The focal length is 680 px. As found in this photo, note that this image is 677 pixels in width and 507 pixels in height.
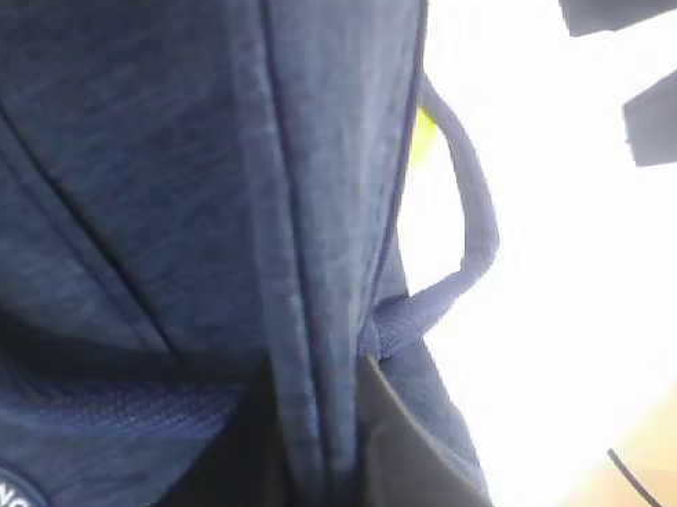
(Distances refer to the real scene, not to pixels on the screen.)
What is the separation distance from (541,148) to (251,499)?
0.34m

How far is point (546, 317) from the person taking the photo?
0.38 meters

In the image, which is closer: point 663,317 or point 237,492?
point 237,492

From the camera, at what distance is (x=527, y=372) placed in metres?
0.37

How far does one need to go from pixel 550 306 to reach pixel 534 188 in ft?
0.21

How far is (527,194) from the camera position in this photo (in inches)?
14.69

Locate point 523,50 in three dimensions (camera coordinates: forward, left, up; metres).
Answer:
(0.374, -0.101, 0.111)

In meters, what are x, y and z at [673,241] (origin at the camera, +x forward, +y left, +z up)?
(0.418, -0.199, 0.007)

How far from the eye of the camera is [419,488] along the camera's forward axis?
3.08 inches

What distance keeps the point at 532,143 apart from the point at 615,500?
1.13 meters

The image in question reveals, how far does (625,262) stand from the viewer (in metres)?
0.40

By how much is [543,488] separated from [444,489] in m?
0.32

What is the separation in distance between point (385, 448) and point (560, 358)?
1.034ft

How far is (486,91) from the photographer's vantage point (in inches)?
14.28

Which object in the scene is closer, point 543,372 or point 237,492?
point 237,492

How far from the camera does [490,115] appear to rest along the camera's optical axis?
364mm

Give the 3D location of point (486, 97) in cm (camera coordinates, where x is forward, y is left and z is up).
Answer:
(36.3, -7.8, 8.3)

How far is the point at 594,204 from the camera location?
393mm

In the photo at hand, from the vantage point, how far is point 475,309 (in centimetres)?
35.7

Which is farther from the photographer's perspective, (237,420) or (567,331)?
(567,331)

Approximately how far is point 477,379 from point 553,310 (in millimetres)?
61
